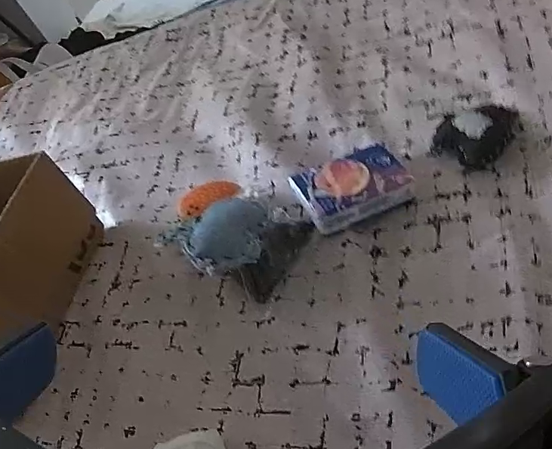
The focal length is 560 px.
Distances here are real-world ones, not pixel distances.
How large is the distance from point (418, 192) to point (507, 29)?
0.573ft

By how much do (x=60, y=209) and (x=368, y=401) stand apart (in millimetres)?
274

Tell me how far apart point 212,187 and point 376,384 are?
7.67 inches

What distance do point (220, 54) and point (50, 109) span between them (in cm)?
24.6

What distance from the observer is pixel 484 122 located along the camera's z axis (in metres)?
0.354

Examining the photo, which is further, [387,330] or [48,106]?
[48,106]

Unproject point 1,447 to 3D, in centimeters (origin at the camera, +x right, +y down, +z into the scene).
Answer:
(-3.5, 2.9, 6.2)

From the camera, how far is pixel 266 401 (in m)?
0.310

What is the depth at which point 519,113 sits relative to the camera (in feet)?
1.204

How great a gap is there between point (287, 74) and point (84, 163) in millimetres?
220

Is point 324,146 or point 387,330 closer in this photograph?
point 387,330

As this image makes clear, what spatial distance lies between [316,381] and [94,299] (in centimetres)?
19.9

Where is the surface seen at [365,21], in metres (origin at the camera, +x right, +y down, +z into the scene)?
(0.088, -0.194, 0.514)

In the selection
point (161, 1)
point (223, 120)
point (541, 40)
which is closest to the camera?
point (541, 40)

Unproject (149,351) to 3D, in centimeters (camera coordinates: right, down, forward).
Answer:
(-8.2, 8.5, 35.9)

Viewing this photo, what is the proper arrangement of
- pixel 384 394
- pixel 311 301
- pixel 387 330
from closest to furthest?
pixel 384 394
pixel 387 330
pixel 311 301

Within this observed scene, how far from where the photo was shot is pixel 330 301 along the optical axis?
0.337 metres

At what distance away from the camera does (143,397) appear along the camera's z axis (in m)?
0.341

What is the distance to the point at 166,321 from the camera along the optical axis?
0.372 m

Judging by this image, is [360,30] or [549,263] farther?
[360,30]

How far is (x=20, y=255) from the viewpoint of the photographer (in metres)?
0.376

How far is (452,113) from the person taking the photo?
15.67 inches

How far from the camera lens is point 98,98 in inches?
24.46
